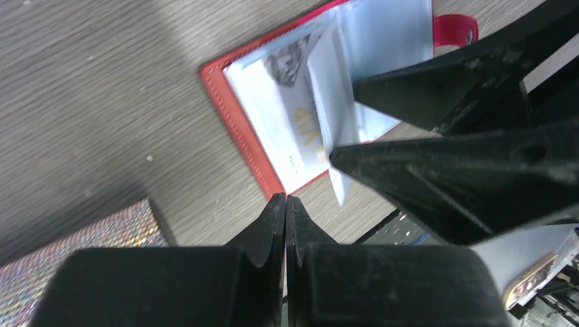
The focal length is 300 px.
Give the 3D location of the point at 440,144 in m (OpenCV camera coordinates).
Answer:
(0.064, -0.008, 0.124)

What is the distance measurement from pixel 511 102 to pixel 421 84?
4.7cm

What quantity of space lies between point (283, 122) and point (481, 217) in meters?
0.11

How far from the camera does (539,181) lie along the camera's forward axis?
109 mm

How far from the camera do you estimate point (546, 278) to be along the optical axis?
0.64 metres

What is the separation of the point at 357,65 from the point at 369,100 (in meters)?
0.02

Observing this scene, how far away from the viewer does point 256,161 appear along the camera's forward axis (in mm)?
185

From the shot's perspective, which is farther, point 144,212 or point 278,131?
point 278,131

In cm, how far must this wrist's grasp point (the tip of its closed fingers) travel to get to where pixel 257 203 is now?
5.8

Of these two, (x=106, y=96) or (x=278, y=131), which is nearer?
(x=106, y=96)

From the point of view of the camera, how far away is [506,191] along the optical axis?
0.12 meters

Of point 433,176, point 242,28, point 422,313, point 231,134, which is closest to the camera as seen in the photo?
point 422,313

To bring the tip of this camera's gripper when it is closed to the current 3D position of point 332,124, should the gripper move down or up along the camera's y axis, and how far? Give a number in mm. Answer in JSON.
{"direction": "up", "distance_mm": 40}

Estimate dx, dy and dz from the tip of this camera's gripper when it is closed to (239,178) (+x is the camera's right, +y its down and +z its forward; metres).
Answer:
(-0.029, -0.010, 0.039)

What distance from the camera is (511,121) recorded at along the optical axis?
0.15 m

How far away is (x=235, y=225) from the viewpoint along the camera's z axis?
203mm

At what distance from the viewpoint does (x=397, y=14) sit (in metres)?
0.18

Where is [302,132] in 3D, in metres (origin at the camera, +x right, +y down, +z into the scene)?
(0.009, -0.020, 0.188)

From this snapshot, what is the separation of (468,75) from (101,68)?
0.594ft

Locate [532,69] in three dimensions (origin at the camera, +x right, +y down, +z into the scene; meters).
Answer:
(0.121, -0.048, 0.146)

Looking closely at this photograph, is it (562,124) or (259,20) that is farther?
(259,20)

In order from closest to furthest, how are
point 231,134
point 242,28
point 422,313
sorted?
point 422,313 < point 242,28 < point 231,134

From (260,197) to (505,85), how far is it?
6.17 inches

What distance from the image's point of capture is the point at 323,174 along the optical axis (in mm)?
218

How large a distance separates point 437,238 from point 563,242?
2.224ft

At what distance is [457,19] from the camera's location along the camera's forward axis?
18.8 cm

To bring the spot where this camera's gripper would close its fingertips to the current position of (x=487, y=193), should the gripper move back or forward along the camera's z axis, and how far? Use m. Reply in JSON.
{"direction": "back", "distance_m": 0.023}
